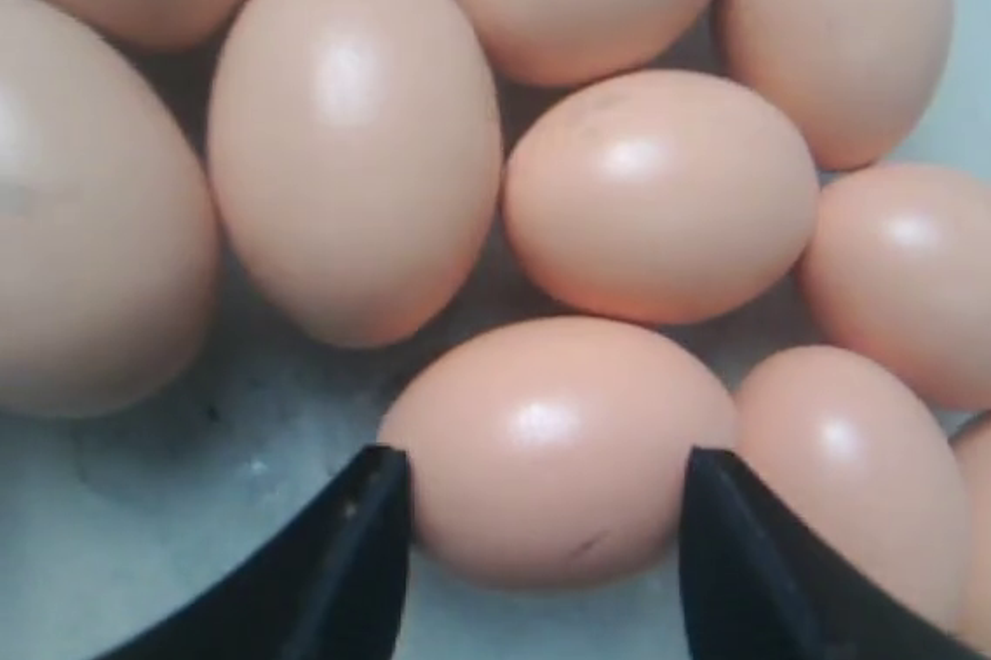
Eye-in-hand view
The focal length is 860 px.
Query: Not the length, the width: how wide is one of the brown eggs? Roughly is fine.
Result: about 5 centimeters
Query: Could you estimate how far the brown eggs is from the camera? Roughly is fine.
Result: about 11 centimeters
